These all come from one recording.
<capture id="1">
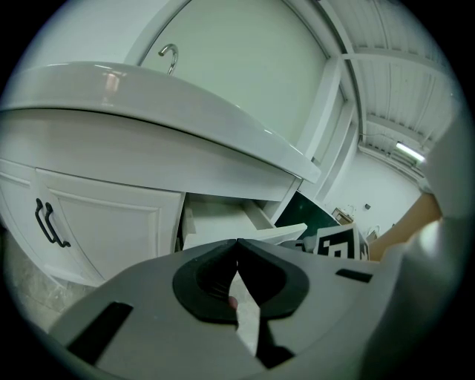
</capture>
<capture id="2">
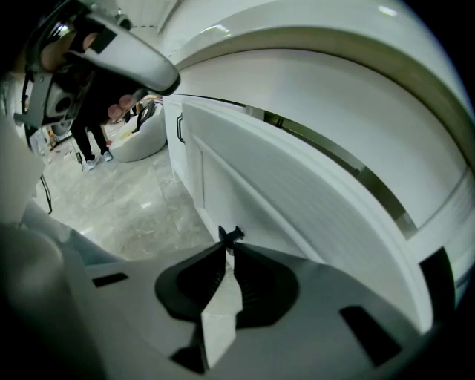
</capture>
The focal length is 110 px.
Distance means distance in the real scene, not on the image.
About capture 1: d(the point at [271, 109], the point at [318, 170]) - 818 mm
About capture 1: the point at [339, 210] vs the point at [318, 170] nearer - The point at [318, 170]
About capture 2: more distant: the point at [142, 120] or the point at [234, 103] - The point at [142, 120]
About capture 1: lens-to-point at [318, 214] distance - 417 mm
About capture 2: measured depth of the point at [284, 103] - 109 mm
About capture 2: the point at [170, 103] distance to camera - 425 mm
